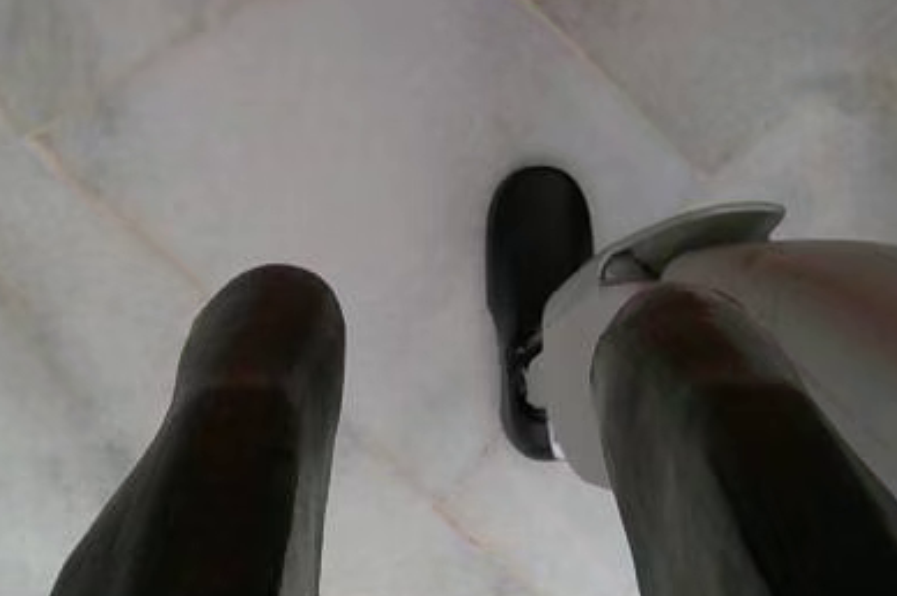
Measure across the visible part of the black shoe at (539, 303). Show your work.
True span ≈ 19.8 cm
Endpoints: (539, 167), (539, 458)
Span in pixels = 458 - 167 = 291 px
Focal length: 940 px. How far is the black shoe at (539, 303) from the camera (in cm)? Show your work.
Depth = focal length · true span / span in pixels = 940 · 19.8 / 291 = 64.0 cm
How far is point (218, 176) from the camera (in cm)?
65.3
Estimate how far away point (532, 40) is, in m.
0.632
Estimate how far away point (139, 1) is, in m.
0.640
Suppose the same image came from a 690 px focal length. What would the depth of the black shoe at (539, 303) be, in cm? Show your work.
Depth = focal length · true span / span in pixels = 690 · 19.8 / 291 = 46.9 cm
